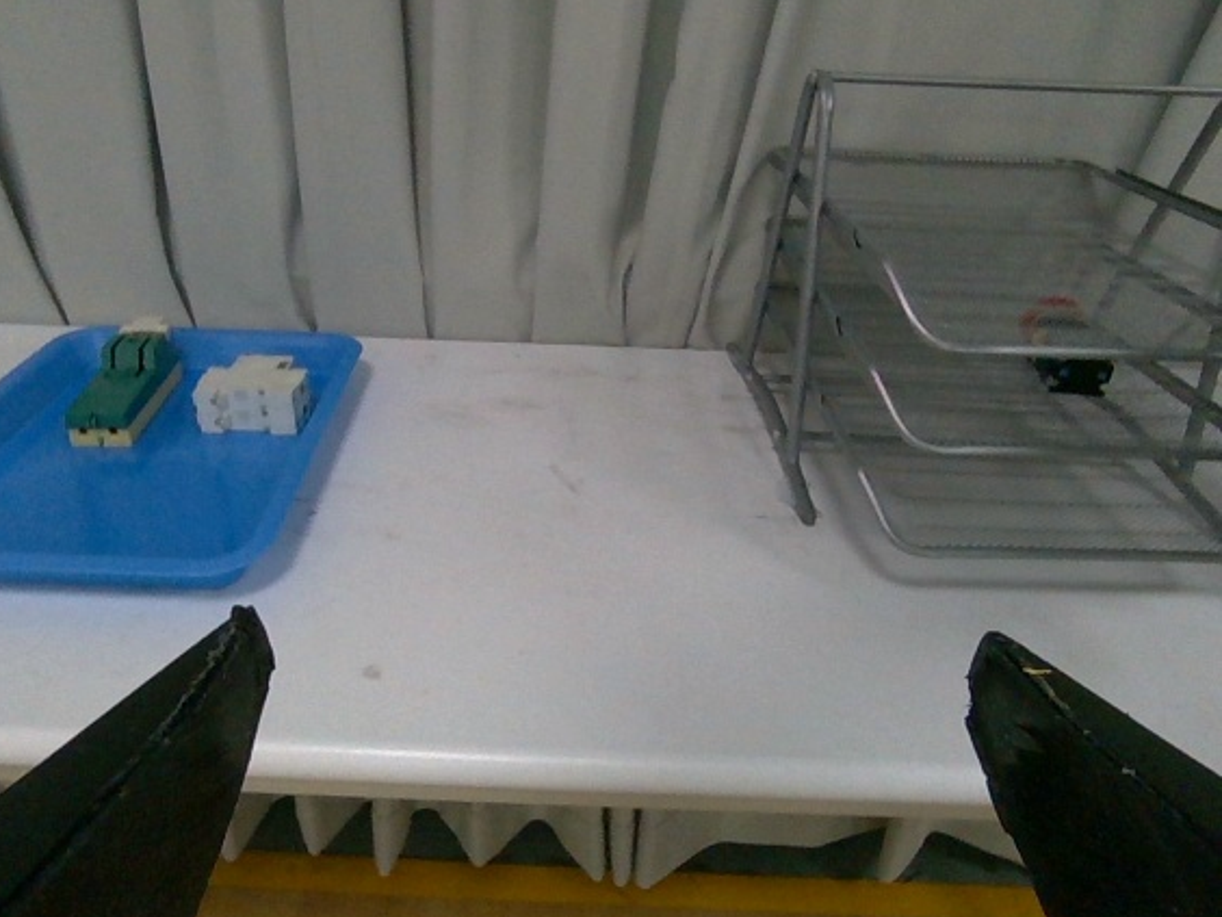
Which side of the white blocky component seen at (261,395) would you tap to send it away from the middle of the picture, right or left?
right
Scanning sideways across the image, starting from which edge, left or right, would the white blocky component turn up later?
right
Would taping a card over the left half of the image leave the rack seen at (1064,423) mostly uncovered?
yes
